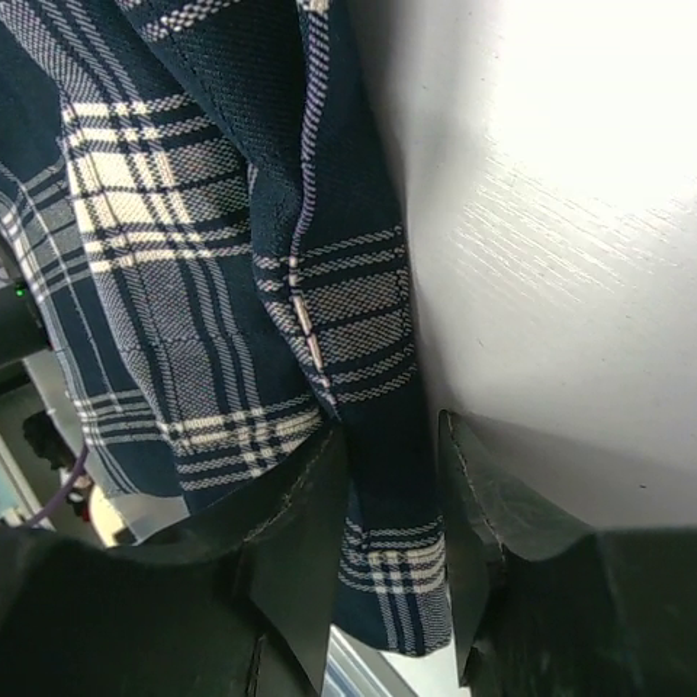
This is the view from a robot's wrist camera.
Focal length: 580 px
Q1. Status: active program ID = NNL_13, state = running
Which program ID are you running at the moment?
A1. The active program ID is NNL_13.

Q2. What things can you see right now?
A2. Plaid cloth, white surface, black gripper fingers, background clutter

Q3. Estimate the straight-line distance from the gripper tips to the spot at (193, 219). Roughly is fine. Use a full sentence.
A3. Distance from the claw tips to the spot at (193, 219) is estimated at 70 mm.

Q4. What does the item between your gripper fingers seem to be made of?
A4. Woven fabric

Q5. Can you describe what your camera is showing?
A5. A dark navy and white plaid cloth hangs over the edge of a shiny white surface, with part of it between my two black gripper fingers.

